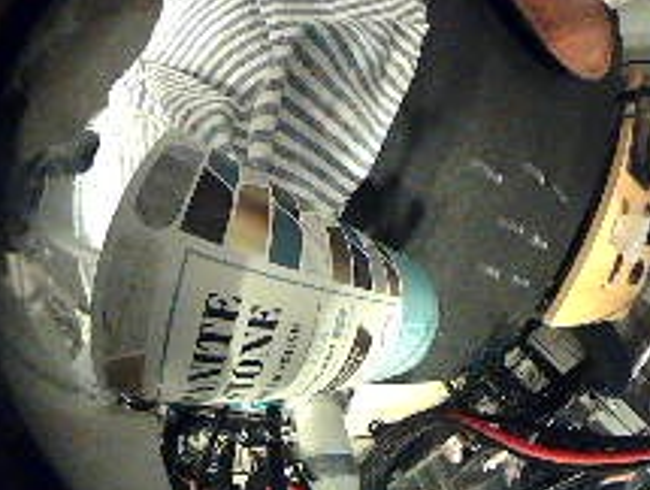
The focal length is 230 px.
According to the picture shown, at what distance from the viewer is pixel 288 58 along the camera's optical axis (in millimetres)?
90

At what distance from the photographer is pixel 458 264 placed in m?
0.227

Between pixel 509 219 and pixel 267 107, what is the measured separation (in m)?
0.269

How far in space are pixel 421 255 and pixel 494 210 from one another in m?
0.100

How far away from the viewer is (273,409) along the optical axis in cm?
43.4

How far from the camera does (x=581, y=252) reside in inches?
11.07

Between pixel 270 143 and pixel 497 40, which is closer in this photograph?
pixel 270 143

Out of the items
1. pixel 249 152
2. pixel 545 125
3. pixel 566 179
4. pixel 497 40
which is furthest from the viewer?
pixel 566 179

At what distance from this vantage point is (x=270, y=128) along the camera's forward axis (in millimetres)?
91

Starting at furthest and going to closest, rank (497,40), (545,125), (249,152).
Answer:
(545,125)
(497,40)
(249,152)

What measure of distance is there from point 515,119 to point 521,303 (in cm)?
27.7

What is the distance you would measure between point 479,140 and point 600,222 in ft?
1.385

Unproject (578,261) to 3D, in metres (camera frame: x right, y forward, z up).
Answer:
(0.526, 0.284, -0.049)

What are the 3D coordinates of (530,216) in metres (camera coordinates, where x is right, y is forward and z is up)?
(0.253, 0.206, 0.034)

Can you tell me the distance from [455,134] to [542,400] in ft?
3.596

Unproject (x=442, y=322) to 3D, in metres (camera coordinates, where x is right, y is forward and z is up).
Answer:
(0.146, 0.259, -0.103)

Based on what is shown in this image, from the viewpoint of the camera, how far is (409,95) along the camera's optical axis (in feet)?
0.531

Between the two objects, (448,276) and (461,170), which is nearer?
(461,170)

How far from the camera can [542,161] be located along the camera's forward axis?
178mm

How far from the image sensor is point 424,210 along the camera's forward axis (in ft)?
0.663

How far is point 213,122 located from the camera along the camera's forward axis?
0.312 ft

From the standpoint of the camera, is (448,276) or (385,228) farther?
(448,276)

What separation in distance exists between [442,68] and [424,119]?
0.055 meters
